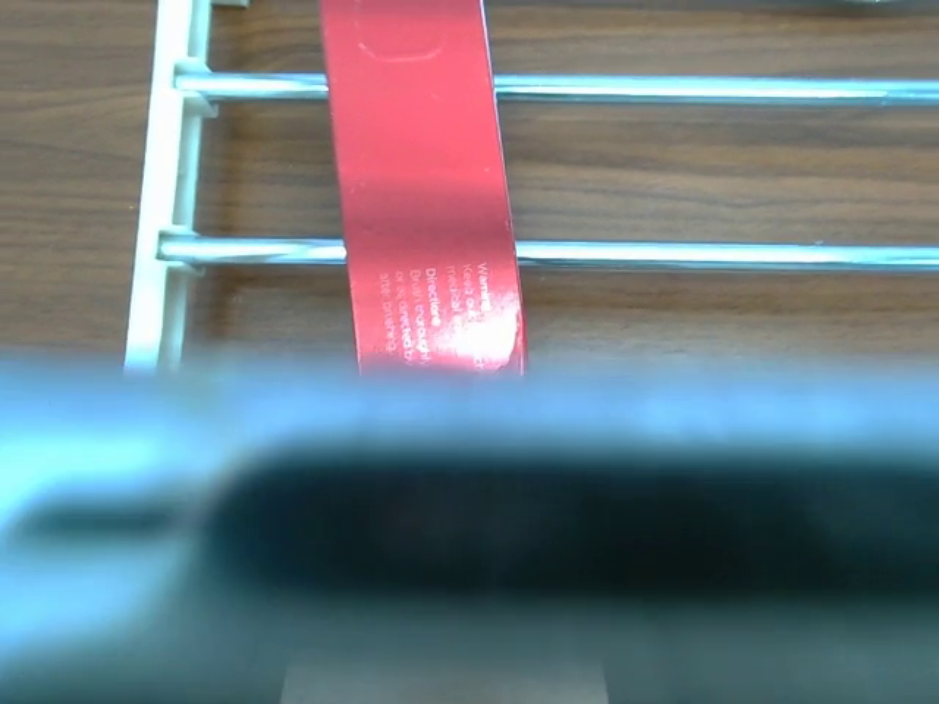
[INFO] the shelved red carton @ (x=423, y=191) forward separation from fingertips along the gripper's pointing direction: 4 cm
